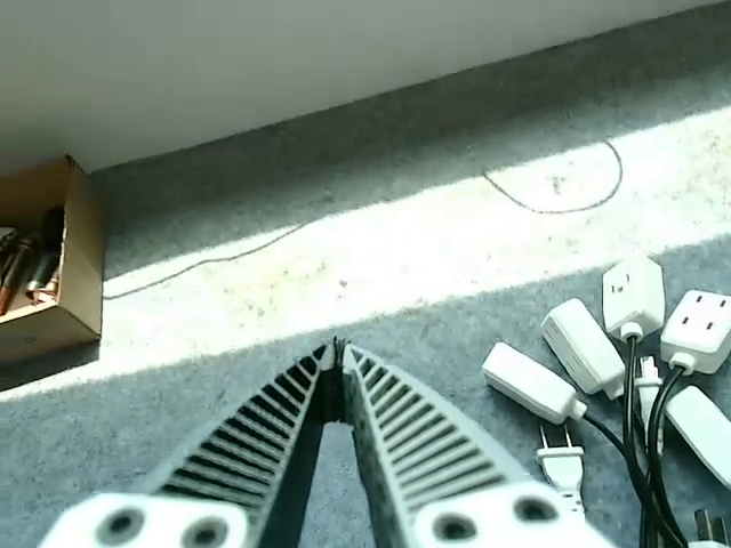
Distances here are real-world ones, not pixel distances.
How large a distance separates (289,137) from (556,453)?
32.3 centimetres

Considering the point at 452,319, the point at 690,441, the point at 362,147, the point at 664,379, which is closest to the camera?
the point at 690,441

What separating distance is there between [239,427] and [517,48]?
1.490 ft

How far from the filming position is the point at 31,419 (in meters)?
0.35

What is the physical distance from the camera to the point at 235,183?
429mm

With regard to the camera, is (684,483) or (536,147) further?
(536,147)

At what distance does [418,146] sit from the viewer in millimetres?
416

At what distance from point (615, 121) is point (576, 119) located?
28mm

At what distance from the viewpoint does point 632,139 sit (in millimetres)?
385

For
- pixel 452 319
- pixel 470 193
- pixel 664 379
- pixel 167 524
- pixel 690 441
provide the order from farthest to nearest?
pixel 470 193
pixel 452 319
pixel 664 379
pixel 690 441
pixel 167 524

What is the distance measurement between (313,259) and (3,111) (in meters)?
0.29

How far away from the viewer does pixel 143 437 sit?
327 millimetres

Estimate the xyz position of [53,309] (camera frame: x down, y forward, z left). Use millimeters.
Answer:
(23, 344, 208)

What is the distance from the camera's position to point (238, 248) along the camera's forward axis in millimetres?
393

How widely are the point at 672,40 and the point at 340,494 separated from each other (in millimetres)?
444

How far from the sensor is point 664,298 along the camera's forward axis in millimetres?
298

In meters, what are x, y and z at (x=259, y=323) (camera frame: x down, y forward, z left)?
(0.034, 0.355, 0.073)

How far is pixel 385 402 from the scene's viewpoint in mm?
102

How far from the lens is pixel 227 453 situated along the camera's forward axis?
0.295 ft

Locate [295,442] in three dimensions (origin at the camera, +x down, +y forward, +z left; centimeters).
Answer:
(3.1, 9.5, 1.3)

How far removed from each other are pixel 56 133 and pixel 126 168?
63 millimetres

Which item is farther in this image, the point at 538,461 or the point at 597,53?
the point at 597,53

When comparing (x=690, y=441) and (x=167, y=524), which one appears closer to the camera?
(x=167, y=524)
